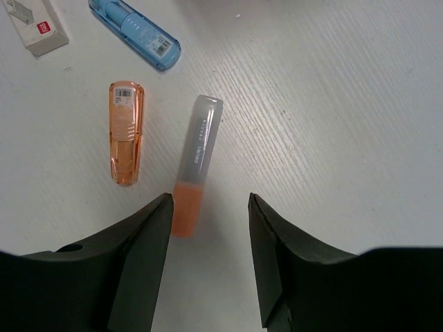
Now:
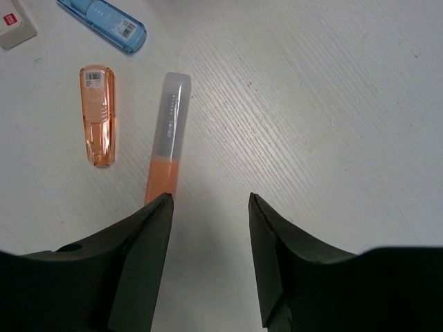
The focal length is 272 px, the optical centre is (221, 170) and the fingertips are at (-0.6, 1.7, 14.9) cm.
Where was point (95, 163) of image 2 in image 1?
[118, 181]
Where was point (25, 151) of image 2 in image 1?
[48, 161]
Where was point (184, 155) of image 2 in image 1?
[209, 180]
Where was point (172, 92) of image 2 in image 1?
[203, 116]
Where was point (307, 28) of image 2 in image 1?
[349, 58]
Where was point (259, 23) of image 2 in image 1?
[300, 48]
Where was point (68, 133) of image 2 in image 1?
[93, 147]
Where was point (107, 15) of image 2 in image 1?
[143, 30]
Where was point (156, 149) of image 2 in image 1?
[181, 173]
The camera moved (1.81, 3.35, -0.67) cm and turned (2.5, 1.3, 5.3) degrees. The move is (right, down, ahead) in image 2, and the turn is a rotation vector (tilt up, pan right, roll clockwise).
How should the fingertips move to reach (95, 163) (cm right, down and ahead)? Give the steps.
In image 1: (118, 181)
Lens distortion: small
With the camera's turn undone = (118, 181) rotated by (-2.5, -1.3, -5.3) degrees = (113, 203)
Disparity in y = 203 - 163 = 40 px
Pixels from centre = 203 - 170 = 33 px
Depth = (focal length * move down - pixels from centre * move ahead) / disparity = (272 * 3.35 - 33 * (-0.67)) / 40 = (911.2 - (-22.11)) / 40 = 933.31 / 40 = 23.3 cm
Right of the camera = (x - centre x) * depth / focal length = (95 - 221) * 23.3 / 272 = -10.8 cm
Down from the camera = (y - centre y) * depth / focal length = (163 - 170) * 23.3 / 272 = -0.6 cm
Offset = (right, down, depth) - fingertips = (-10.8, -0.6, 23.3) - (-0.6, 1.7, 14.9) = (-10.2, -2.3, 8.4) cm
Between the fingers? no
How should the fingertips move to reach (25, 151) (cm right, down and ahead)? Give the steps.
In image 1: (48, 161)
Lens distortion: small
With the camera's turn undone = (48, 161) rotated by (-2.5, -1.3, -5.3) degrees = (40, 189)
Disparity in y = 189 - 151 = 38 px
Pixels from centre = 189 - 170 = 19 px
Depth = (focal length * move down - pixels from centre * move ahead) / disparity = (272 * 3.35 - 19 * (-0.67)) / 38 = (911.2 - (-12.73)) / 38 = 923.93 / 38 = 24.3 cm
Right of the camera ~ -17.8 cm
Down from the camera ~ -1.7 cm
Offset = (right, down, depth) - fingertips = (-17.8, -1.7, 24.3) - (-0.6, 1.7, 14.9) = (-17.2, -3.4, 9.4) cm
Between the fingers? no
